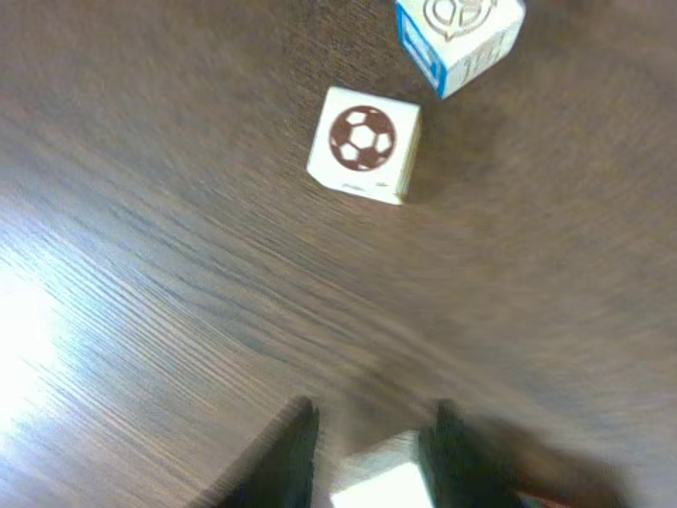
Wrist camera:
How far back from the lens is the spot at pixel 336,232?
about 18.2 cm
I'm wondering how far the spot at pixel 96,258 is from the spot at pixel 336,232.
about 10.1 cm
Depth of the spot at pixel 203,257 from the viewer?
about 18.9 cm
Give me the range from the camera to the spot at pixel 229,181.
about 18.9 cm
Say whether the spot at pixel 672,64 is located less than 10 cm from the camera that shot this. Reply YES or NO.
NO
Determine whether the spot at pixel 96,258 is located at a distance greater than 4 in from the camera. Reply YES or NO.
YES
